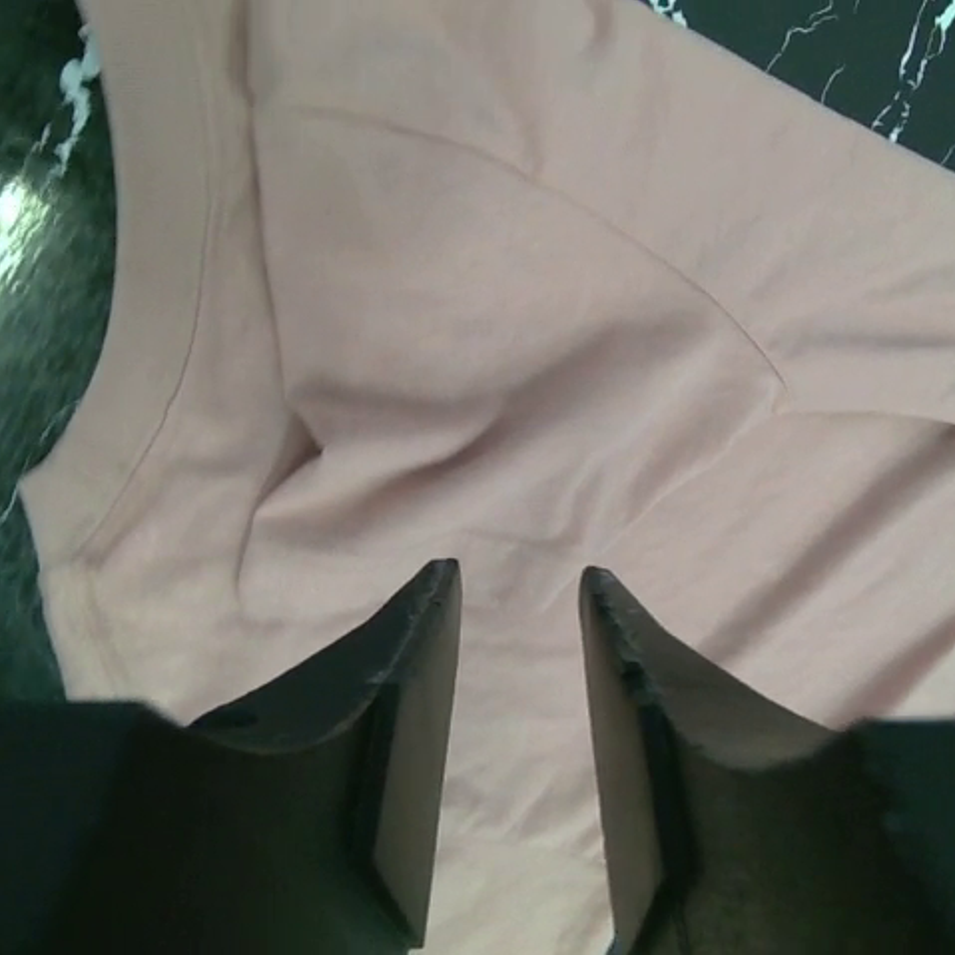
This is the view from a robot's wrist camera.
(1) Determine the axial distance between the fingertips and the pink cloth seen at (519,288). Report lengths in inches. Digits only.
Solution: 5.5
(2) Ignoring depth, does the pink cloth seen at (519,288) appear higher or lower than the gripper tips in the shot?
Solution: higher
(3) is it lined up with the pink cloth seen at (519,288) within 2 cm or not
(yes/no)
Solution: no
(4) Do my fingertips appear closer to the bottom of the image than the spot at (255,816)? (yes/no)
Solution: no
